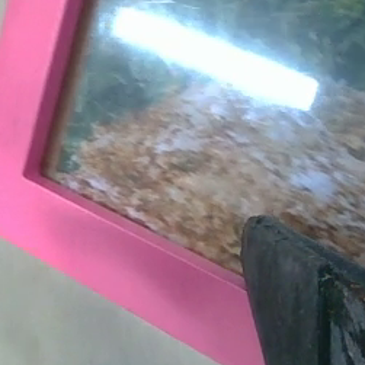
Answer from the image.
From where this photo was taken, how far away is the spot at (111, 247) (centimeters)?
17.8 centimeters
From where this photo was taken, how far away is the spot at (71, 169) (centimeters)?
18.3 centimeters
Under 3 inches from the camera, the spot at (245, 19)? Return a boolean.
False
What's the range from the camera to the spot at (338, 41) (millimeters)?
147 millimeters
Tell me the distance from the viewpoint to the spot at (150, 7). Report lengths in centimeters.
16.5 centimeters
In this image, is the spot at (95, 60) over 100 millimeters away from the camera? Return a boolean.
True
